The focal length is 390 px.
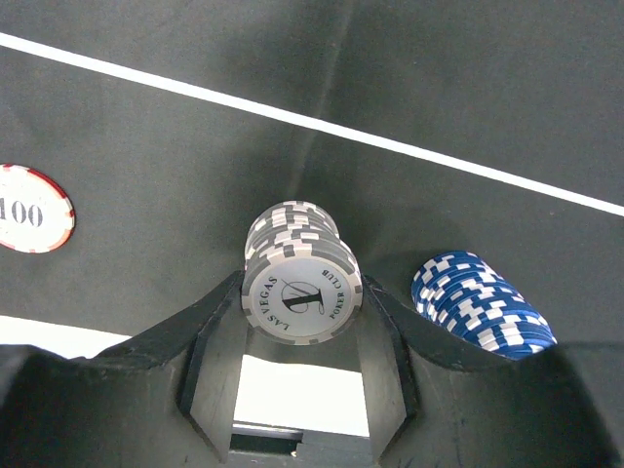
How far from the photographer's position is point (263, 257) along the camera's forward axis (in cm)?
12.4

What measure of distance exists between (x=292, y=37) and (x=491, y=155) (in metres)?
0.094

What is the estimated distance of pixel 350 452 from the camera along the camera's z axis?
0.878 feet

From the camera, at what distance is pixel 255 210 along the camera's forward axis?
6.61 inches

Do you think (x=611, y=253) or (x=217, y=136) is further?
(x=611, y=253)

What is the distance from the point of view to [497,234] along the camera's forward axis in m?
0.181

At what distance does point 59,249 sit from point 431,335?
16.5cm

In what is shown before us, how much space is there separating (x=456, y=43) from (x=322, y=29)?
50mm

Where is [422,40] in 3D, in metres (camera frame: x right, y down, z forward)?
(0.041, -0.070, 0.138)

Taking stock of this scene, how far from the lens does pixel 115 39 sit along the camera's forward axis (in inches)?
5.22

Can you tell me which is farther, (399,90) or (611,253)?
(611,253)

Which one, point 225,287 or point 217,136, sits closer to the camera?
point 225,287

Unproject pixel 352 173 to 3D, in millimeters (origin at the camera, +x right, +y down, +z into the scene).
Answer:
(18, -25, 162)

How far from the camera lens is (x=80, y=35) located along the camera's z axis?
13.1 cm

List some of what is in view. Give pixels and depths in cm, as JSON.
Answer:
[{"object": "lone red chip", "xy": [29, 209], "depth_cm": 15.8}]

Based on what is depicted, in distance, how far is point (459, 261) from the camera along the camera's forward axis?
6.86 inches

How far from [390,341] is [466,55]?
114mm

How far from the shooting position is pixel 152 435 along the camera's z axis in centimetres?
6.0
